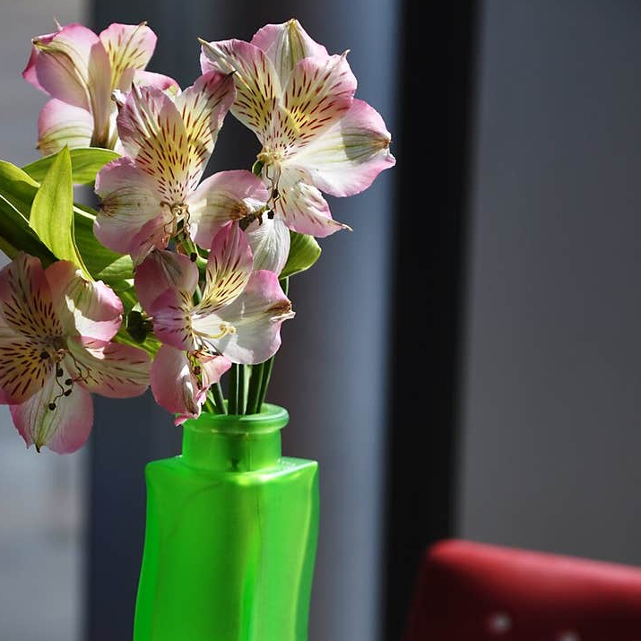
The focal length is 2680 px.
The width of the flower arrangement at 160,221 is one hundred fifty-one millimetres.
The width of the flower stem at 267,365 is four millimetres.
The longest side of the pink alstroemeria flower at 304,121 is approximately sixty-seven millimetres.
In camera coordinates, the pink alstroemeria flower at 304,121 has a depth of eight hundred fifty-four millimetres.
The flower arrangement at 160,221 lies at roughly eight hundred forty-one millimetres from the camera.
